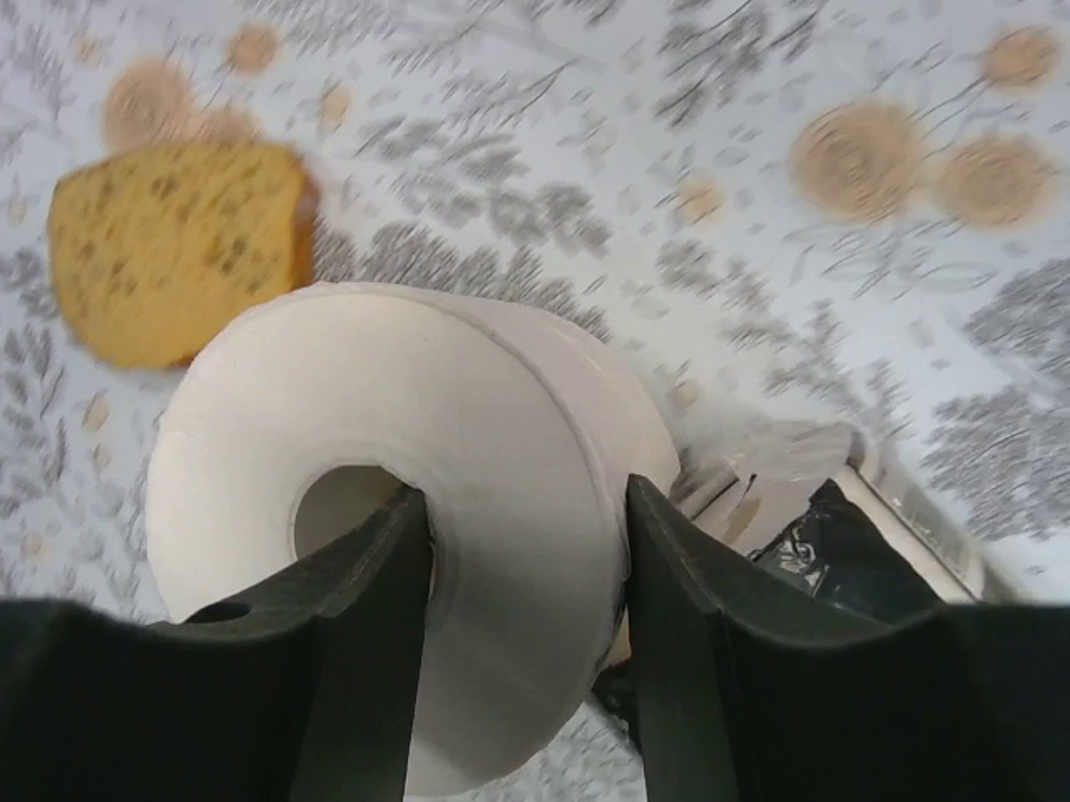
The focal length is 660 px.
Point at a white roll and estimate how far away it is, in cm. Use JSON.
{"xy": [485, 401], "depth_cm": 12.8}
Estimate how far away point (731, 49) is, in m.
0.222
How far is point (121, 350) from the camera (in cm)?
24.9
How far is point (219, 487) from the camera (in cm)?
14.3
